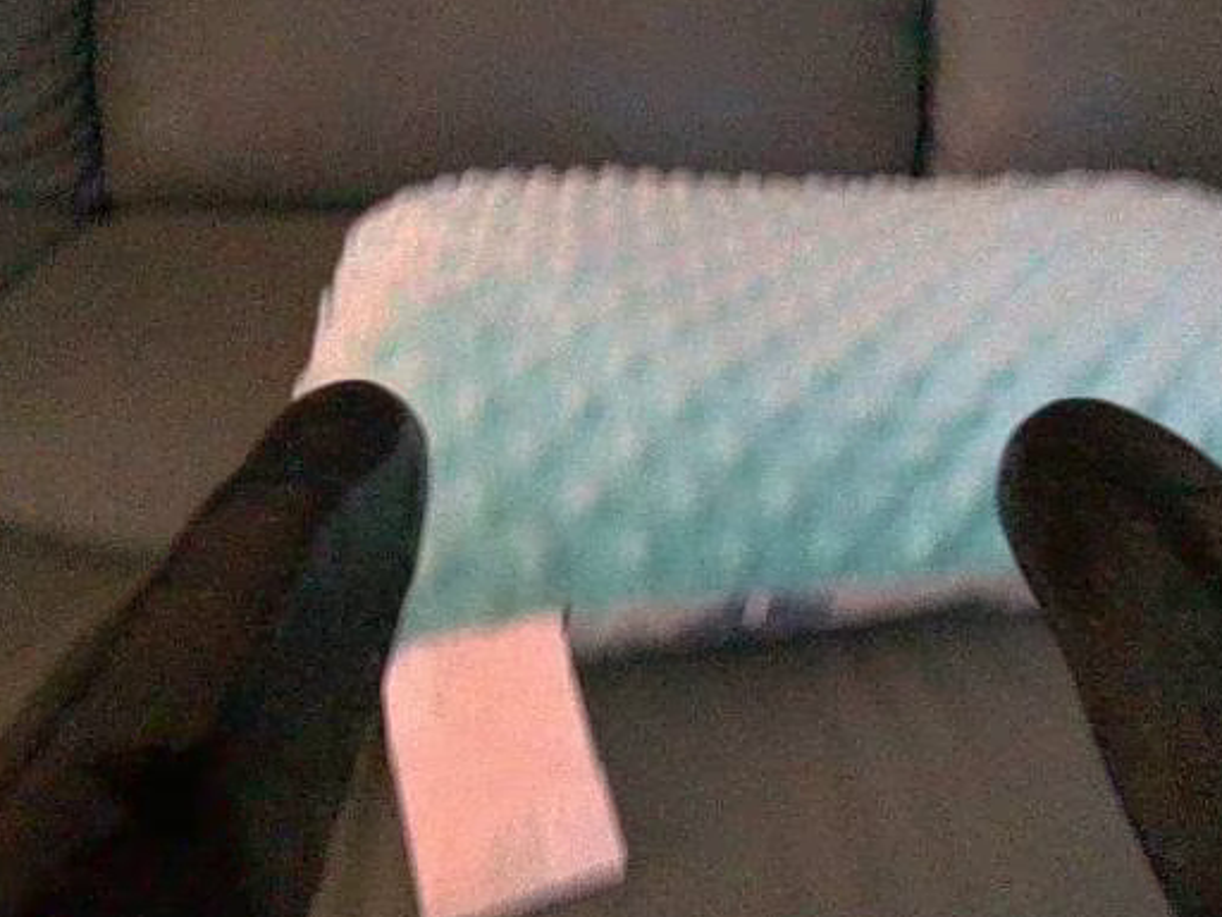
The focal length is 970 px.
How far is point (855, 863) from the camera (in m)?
0.237
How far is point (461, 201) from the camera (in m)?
0.359
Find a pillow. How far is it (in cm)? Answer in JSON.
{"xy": [719, 404], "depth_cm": 27.3}
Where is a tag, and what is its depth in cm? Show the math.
Pixel: (511, 832)
Edge pixels: (399, 797), (596, 756)
Apparent size = √((596 − 399)² + (797 − 756)²) = 201 px
True size ≈ 4.8 cm
Depth = focal length × true size ÷ apparent size = 970 × 4.8 ÷ 201 = 23.2 cm
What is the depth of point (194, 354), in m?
0.437
